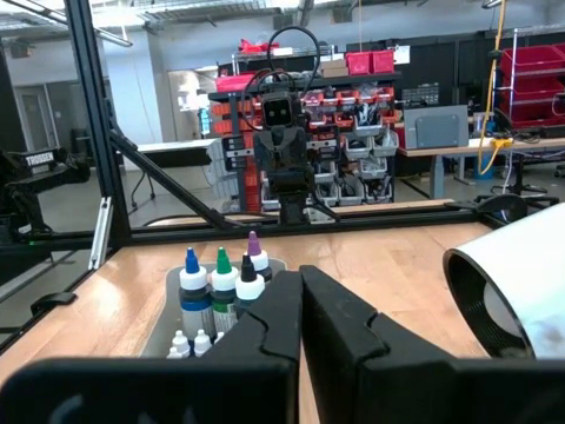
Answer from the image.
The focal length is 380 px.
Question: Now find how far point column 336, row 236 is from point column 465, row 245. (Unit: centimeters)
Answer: about 44.2 cm

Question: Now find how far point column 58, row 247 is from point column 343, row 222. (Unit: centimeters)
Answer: about 59.7 cm

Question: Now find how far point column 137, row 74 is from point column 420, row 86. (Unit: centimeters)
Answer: about 349.9 cm

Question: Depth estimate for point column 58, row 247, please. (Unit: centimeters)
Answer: about 77.9 cm

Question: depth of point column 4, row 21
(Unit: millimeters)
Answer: about 4261 mm

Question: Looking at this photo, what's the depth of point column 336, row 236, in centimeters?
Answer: about 73.7 cm

